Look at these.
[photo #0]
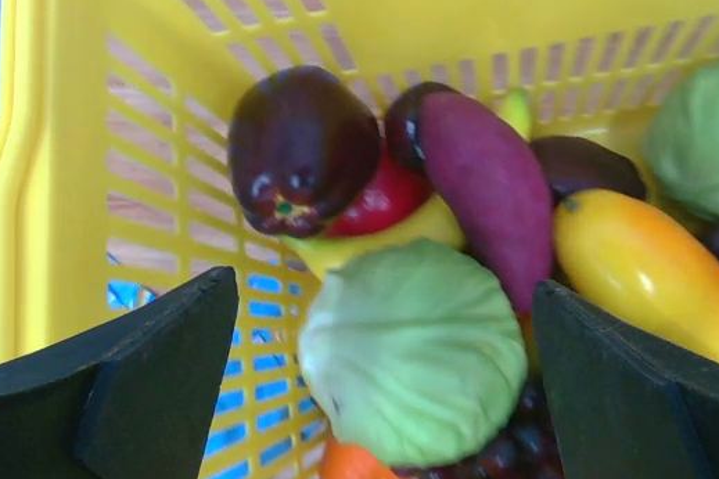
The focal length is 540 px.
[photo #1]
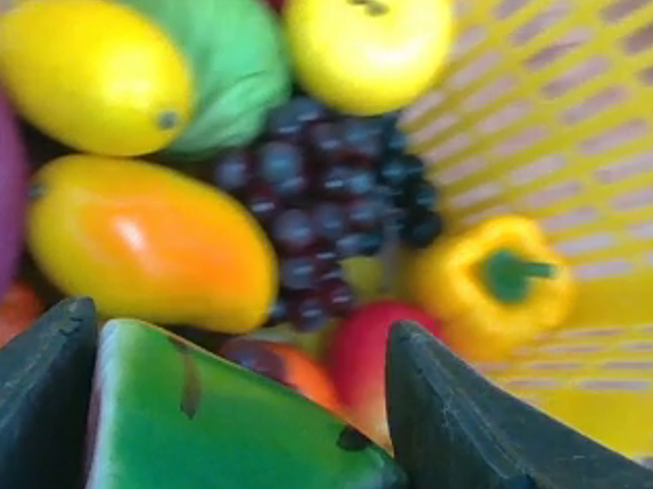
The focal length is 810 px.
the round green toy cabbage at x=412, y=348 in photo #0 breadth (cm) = 9
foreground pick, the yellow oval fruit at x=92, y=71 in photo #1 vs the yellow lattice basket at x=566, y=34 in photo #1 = yellow oval fruit
